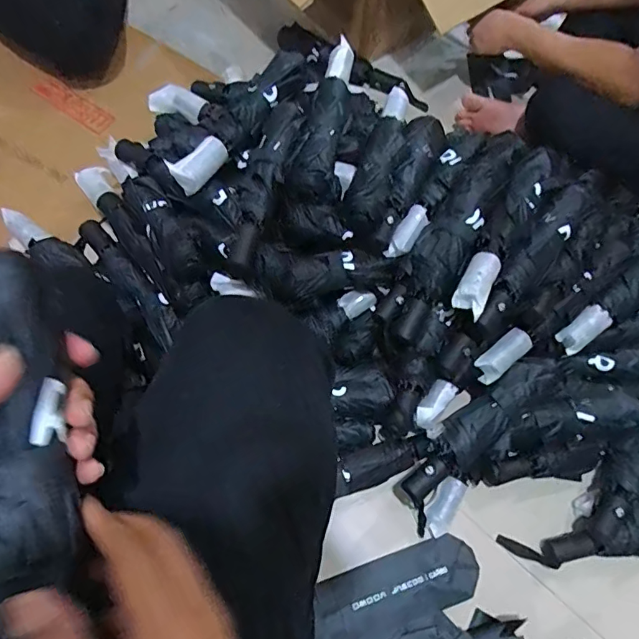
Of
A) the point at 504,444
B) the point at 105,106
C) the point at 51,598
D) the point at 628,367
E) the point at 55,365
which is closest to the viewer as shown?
the point at 51,598

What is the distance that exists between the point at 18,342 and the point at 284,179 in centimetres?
43.2

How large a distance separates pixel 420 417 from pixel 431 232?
25.7 centimetres

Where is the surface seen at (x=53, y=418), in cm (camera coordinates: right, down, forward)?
(-14.6, 5.4, 26.9)

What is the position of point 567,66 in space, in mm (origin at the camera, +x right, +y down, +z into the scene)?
(406, -414, 801)

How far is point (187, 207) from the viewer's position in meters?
0.681

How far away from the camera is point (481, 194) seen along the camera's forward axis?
658mm

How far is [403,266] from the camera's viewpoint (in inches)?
27.78

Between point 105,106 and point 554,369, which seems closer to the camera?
point 554,369

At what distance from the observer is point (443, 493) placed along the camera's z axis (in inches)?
26.84

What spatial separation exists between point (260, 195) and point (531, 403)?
448mm

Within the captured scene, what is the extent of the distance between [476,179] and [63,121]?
0.804m

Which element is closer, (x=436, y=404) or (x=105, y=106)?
(x=436, y=404)

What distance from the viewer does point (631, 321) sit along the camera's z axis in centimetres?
70.6

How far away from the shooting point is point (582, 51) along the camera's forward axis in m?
0.790

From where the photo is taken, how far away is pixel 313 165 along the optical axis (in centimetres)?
62.9

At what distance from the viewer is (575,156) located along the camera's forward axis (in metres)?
0.844

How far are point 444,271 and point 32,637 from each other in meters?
0.561

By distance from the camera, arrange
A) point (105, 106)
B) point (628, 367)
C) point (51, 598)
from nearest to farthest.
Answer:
1. point (51, 598)
2. point (628, 367)
3. point (105, 106)

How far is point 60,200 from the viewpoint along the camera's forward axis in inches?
34.69

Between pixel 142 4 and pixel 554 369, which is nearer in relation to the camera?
pixel 554 369

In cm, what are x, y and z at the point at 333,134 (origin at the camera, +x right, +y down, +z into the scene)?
(1.9, -25.7, 67.7)

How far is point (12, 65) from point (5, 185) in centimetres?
26.7
